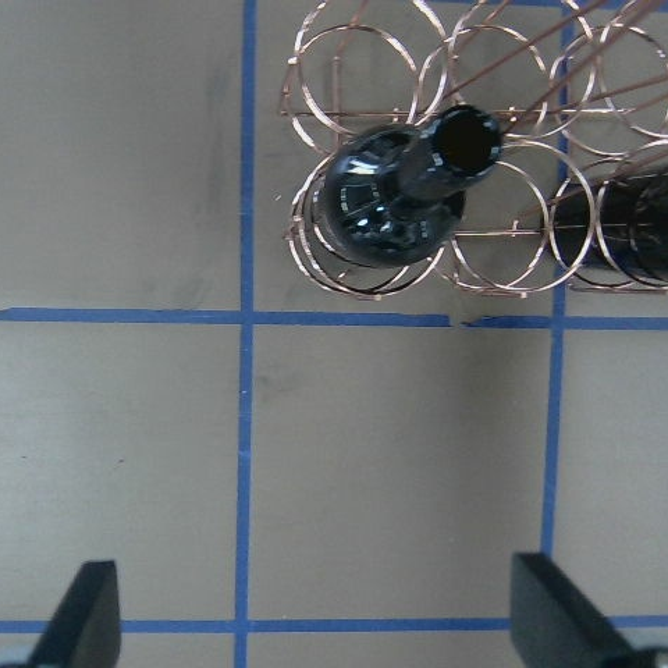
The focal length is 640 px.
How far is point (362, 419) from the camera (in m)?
0.49
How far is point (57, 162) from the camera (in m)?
0.46
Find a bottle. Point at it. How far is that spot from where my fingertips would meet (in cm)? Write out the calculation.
Where the fingertips would meet: pixel (310, 571), depth ~ 16.0 cm
Bottle: pixel (390, 201), depth ~ 29.1 cm
Ahead = object depth - fingertip depth = 29.1 - 16.0 = 13.1 cm
Right of the fingertips ~ 4.5 cm
Down from the fingertips ~ -11.8 cm
Total distance = sqrt(ahead**2 + right**2 + down**2) = sqrt(13.1**2 + 4.5**2 + (-11.8)**2) = 18.2 cm
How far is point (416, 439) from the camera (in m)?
0.49
